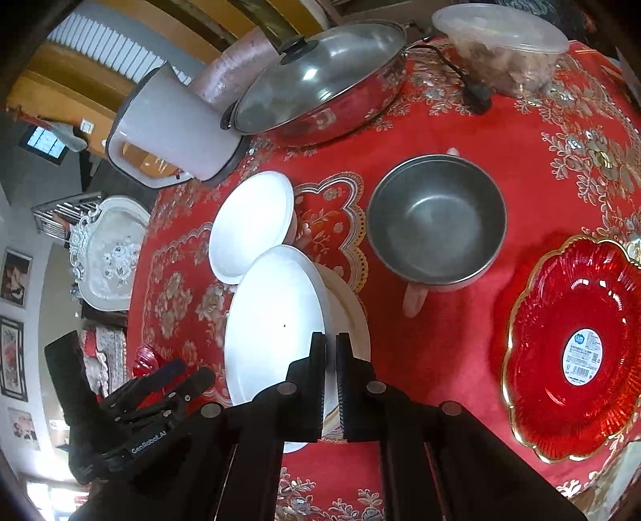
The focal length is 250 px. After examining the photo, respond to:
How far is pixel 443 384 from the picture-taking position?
160 millimetres

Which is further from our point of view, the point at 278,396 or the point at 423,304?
the point at 423,304

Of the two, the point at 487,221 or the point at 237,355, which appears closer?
the point at 487,221

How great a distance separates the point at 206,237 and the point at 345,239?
10.48 inches

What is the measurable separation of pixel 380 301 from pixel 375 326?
21mm

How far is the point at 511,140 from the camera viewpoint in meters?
0.166

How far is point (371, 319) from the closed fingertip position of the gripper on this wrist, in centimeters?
8.3

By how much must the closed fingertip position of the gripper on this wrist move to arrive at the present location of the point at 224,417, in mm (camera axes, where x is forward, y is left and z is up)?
(-65, 34, -9)

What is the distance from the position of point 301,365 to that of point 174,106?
415 millimetres

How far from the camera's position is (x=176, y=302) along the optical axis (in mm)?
389

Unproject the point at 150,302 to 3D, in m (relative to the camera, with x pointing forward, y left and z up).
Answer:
(0.471, 0.417, -0.062)

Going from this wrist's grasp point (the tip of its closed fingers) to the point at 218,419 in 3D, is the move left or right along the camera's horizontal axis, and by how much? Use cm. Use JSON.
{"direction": "left", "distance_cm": 3.4}

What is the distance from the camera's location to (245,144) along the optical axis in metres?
0.390

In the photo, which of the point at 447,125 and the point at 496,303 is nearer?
the point at 496,303

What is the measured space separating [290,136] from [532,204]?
0.264 metres

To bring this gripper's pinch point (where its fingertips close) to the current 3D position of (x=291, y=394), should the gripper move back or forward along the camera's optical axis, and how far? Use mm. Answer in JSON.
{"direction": "back", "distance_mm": 52}

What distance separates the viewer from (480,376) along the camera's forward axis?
0.147 meters

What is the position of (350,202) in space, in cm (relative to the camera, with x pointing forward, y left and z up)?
(24.5, -2.4, 7.5)

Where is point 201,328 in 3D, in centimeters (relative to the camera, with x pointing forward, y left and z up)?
(32.9, 18.8, -7.8)

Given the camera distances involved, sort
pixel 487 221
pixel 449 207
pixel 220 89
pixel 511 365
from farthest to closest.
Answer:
pixel 220 89 → pixel 449 207 → pixel 487 221 → pixel 511 365

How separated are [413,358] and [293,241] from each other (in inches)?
6.50

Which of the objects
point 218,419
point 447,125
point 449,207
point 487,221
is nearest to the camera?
point 218,419

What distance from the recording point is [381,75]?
0.183 m

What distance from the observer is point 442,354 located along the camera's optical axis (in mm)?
167

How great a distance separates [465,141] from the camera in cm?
19.4

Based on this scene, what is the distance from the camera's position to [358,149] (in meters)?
0.258

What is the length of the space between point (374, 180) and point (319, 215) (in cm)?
7.0
